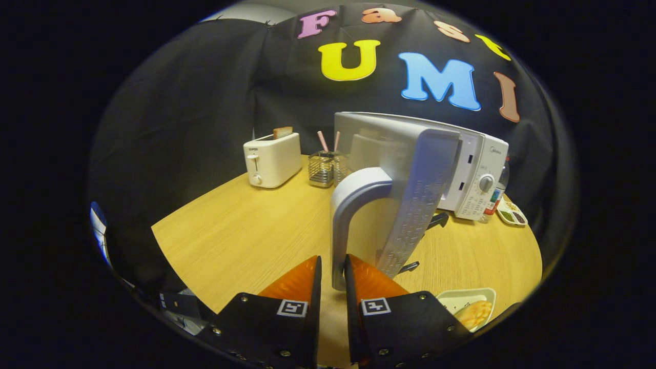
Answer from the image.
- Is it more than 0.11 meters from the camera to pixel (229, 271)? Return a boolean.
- true
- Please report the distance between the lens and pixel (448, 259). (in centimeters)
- around 24 centimeters
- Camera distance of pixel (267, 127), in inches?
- around 34 inches
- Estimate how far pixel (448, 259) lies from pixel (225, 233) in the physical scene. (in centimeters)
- around 48 centimeters
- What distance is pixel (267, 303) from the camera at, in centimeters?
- around 6 centimeters
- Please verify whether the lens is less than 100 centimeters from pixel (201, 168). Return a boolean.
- true
